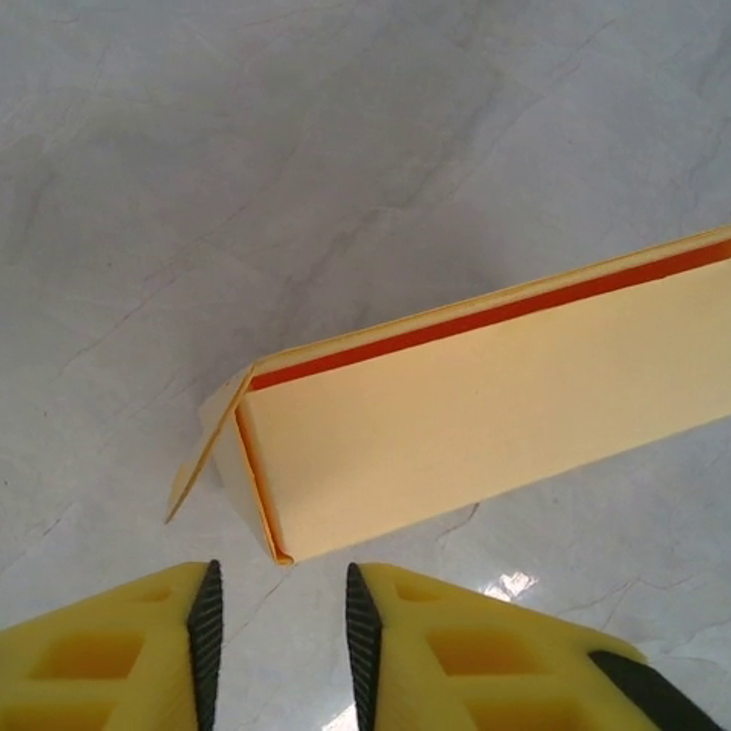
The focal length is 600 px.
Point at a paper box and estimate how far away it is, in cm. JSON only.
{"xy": [343, 440], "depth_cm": 14.1}
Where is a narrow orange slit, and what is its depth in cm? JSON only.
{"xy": [681, 262], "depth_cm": 15.1}
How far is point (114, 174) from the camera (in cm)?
24.4
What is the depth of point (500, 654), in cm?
6.9
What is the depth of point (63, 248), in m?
0.236
